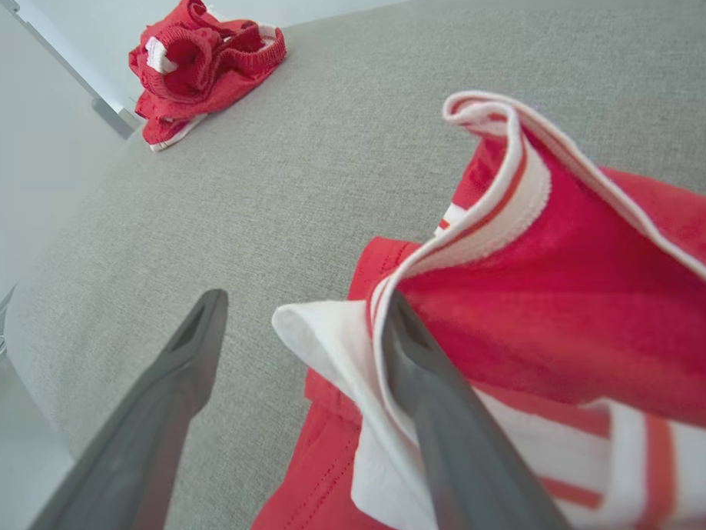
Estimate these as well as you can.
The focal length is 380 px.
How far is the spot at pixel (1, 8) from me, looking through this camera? Somewhere near 768 millimetres.
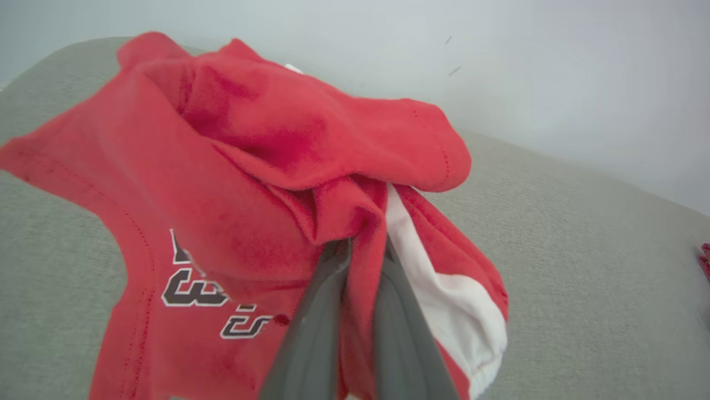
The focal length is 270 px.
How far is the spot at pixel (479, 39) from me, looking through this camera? Somewhere near 323 millimetres.
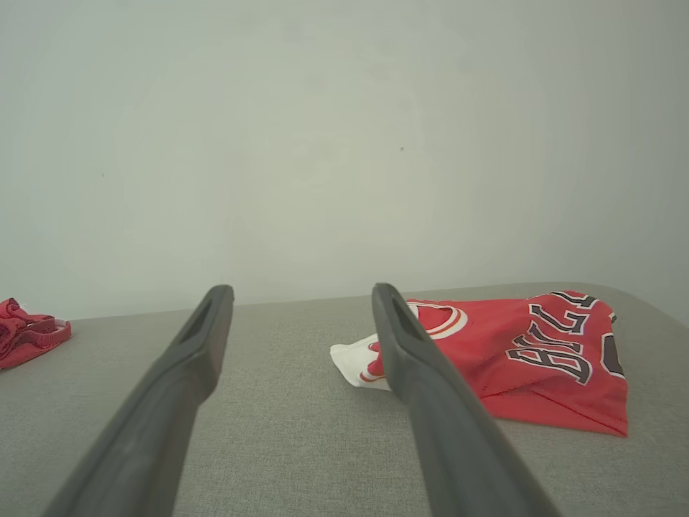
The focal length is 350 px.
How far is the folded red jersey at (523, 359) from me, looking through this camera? Somewhere near 284 millimetres.
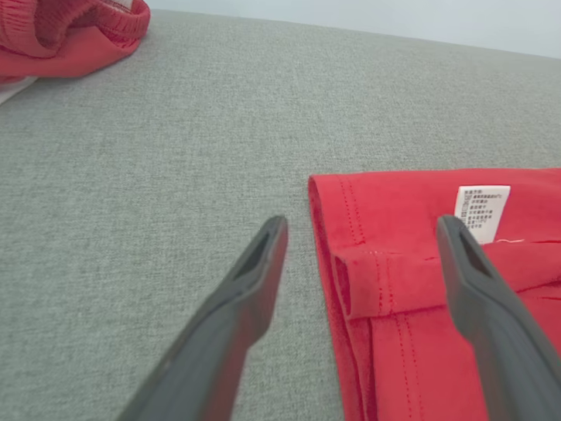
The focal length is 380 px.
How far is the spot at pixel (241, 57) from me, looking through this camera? Somewhere near 303 millimetres.
